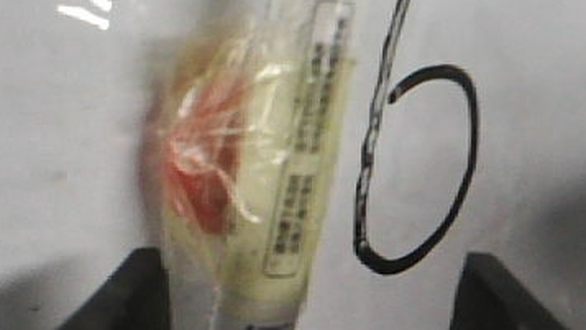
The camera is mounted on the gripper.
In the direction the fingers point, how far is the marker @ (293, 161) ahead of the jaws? ~0.4 inches
